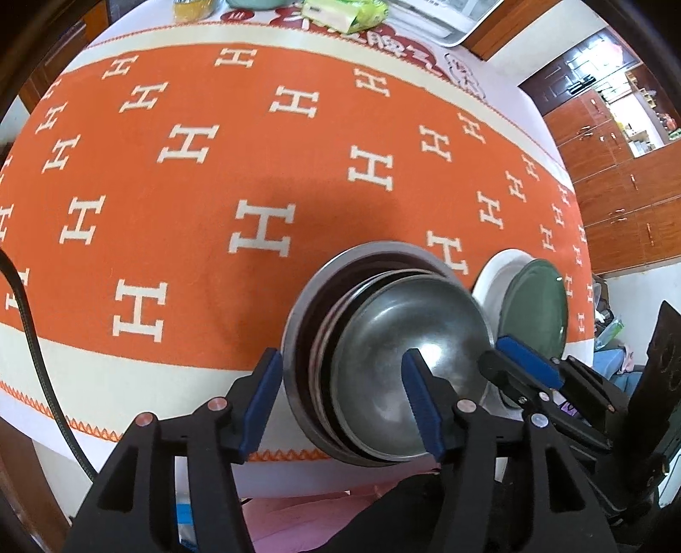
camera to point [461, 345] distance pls 15.7 cm
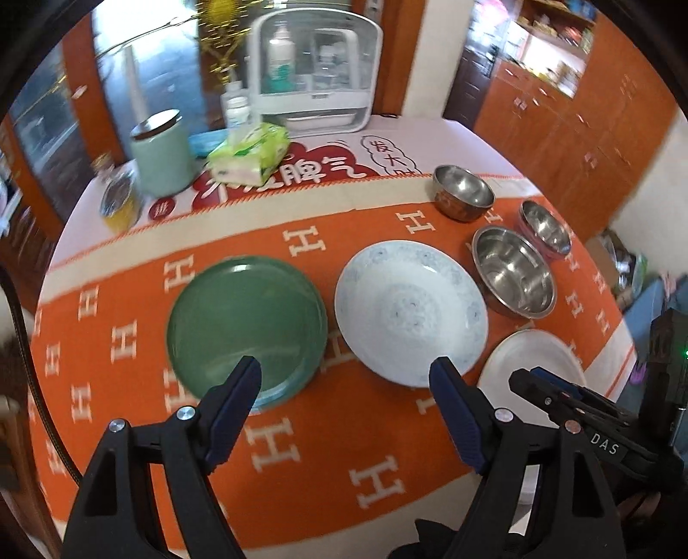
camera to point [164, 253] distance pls 30.6 cm
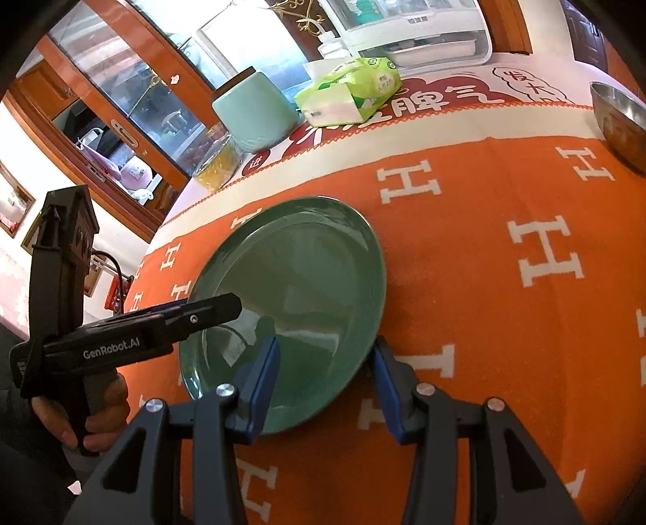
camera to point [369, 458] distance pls 9.5 cm
